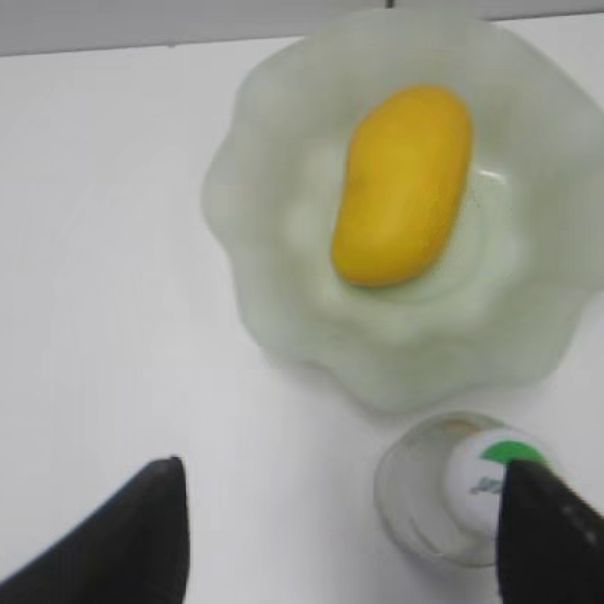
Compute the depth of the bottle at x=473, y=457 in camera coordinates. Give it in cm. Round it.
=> About 20 centimeters.
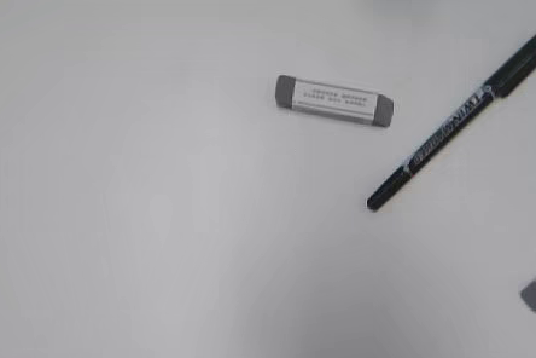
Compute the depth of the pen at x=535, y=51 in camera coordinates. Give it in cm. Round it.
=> About 32 centimeters.
